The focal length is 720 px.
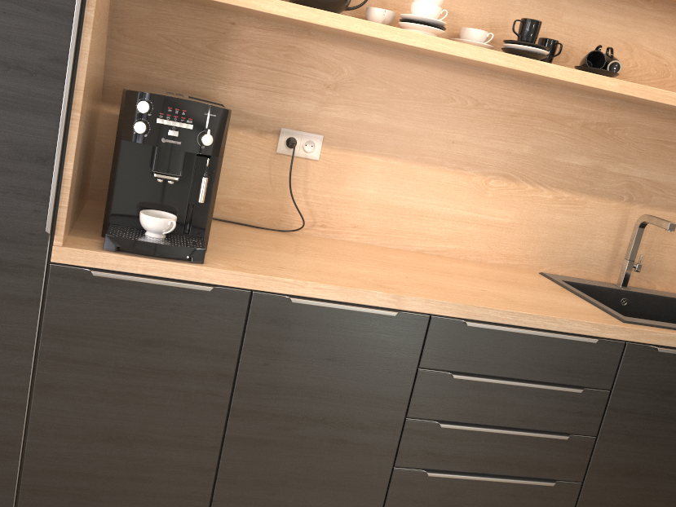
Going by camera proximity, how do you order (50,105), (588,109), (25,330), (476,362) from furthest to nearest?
(588,109)
(476,362)
(25,330)
(50,105)

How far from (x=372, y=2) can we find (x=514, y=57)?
489mm

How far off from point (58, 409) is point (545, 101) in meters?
1.86

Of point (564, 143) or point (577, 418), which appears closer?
point (577, 418)

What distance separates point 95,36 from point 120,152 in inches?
11.4

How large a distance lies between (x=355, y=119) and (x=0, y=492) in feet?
4.97

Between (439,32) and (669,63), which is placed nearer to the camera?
(439,32)

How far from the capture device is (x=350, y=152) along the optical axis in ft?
7.97

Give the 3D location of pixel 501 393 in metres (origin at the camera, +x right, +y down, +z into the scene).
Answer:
(0.47, 0.40, 2.11)

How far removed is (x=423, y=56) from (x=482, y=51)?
27 centimetres

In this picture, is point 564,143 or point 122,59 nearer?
point 122,59

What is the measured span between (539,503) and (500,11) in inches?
62.3

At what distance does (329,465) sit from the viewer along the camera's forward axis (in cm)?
204

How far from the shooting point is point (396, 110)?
2.43 m

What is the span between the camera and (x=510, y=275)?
8.31 feet

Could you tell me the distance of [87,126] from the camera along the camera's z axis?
188 cm

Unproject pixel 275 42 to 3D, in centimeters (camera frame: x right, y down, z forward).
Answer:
(-20, -67, 228)

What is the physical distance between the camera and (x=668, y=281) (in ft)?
9.37

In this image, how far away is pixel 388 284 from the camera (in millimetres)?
2044

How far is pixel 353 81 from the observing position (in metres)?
2.37

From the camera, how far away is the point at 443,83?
8.01ft

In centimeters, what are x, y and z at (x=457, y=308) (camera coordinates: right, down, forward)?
(33, 15, 201)

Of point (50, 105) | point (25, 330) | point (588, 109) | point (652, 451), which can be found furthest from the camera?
point (588, 109)
